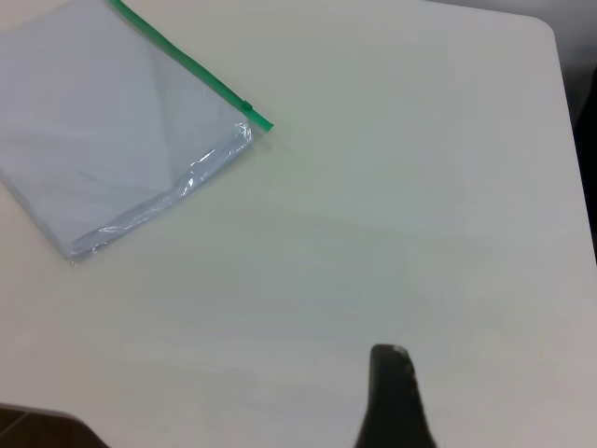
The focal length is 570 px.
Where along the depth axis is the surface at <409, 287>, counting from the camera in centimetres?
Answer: 50.3cm
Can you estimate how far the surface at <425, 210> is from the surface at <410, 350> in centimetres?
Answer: 14.2cm
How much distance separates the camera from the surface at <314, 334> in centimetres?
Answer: 47.6cm
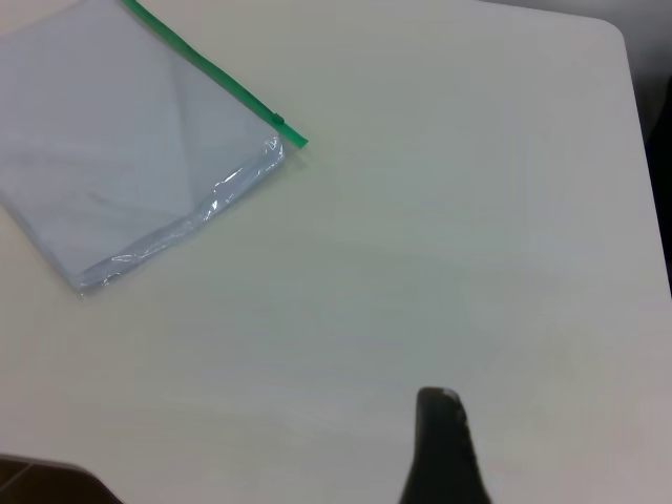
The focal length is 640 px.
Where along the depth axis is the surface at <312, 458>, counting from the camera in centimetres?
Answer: 44.5cm
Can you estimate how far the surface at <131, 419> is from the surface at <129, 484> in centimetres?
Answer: 4.4cm
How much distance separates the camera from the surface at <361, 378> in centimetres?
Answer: 47.6cm
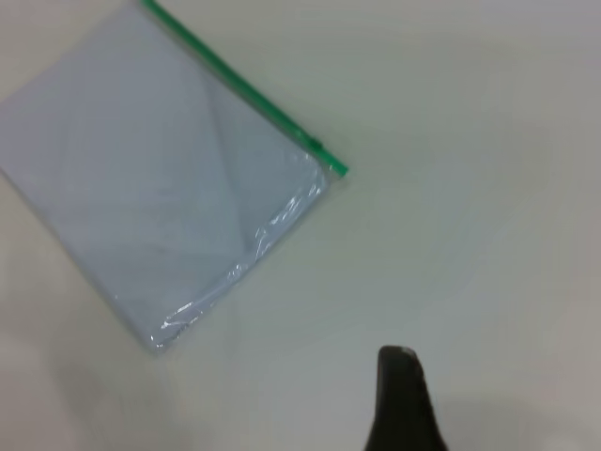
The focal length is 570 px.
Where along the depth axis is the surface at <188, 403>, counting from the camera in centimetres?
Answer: 46.9cm
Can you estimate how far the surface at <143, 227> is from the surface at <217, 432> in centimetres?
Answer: 19.2cm
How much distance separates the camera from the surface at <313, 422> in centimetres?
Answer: 45.2cm
